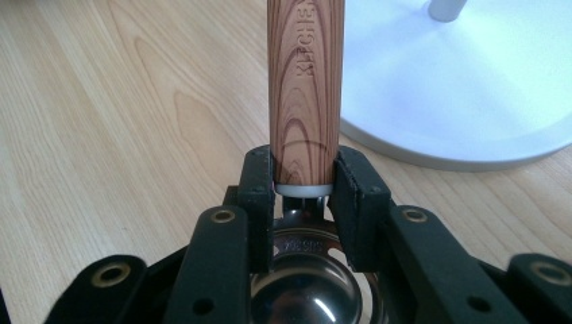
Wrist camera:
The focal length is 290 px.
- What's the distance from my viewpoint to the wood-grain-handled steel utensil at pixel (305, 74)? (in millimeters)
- 90 mm
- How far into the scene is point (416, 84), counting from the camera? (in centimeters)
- 16 cm
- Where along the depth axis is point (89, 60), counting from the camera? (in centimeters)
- 20 cm
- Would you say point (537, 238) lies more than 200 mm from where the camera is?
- No
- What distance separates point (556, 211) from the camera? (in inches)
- 6 in
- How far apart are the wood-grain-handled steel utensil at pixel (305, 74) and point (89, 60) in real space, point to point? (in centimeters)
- 18 cm
